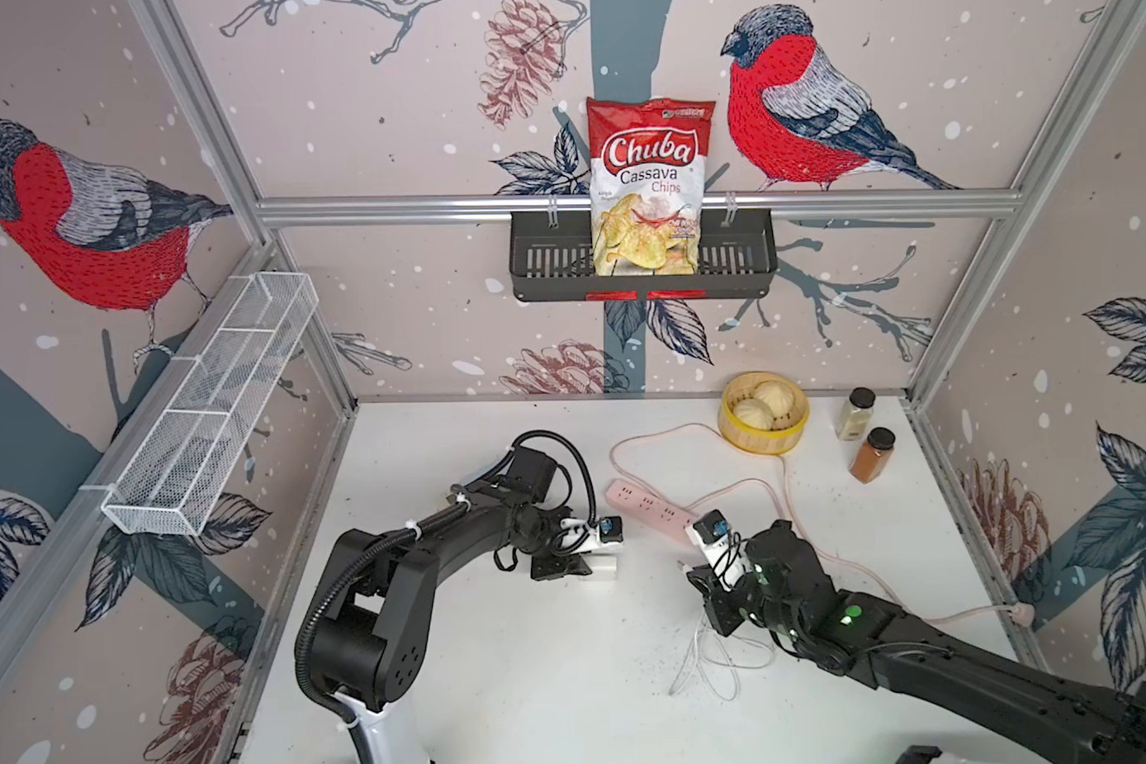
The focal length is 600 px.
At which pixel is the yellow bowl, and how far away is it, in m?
(765, 414), 1.116 m
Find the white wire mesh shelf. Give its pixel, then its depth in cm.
(191, 447), 74.5 cm
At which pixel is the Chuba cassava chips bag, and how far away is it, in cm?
(647, 155), 86.3 cm
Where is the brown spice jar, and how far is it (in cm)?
(869, 462), 106.4 cm
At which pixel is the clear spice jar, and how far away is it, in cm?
(852, 425), 112.0 cm
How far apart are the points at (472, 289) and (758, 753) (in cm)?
88.4
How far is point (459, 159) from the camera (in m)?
0.921
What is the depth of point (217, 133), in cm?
84.0
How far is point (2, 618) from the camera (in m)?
0.545
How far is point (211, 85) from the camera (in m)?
0.818
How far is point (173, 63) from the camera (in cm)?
77.5
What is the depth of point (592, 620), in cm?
93.4
